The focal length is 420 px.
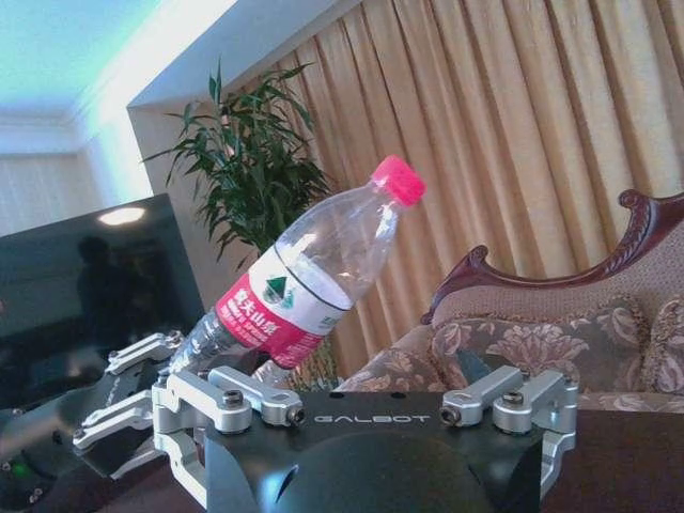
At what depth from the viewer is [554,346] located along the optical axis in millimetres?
1386

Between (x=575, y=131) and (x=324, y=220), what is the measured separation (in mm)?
2047

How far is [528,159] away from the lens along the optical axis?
202.9 cm

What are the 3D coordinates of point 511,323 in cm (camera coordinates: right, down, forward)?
(63.0, 23.2, 151.3)

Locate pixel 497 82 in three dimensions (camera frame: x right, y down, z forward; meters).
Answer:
(0.785, -0.868, 2.043)

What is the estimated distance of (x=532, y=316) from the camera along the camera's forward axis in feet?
4.985

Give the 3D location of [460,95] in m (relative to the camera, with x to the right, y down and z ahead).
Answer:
(0.638, -0.853, 2.169)

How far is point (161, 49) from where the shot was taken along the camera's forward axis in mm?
2254

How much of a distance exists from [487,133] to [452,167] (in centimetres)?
25.0

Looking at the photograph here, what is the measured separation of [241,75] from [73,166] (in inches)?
57.01

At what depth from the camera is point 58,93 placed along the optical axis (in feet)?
8.705

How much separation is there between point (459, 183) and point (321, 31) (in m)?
1.286

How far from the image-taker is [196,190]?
2876mm

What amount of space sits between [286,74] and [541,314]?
1.641 m

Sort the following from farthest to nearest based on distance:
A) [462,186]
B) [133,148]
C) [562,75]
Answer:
[133,148]
[462,186]
[562,75]

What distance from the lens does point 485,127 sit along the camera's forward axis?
2116 mm

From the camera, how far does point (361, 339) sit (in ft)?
9.395

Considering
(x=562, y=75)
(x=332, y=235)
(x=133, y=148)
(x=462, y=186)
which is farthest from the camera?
(x=133, y=148)

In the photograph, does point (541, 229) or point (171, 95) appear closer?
point (541, 229)

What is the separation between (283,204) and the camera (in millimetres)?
2130

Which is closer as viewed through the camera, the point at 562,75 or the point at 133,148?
the point at 562,75

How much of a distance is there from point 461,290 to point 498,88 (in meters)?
1.038

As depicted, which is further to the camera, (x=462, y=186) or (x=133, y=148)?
(x=133, y=148)
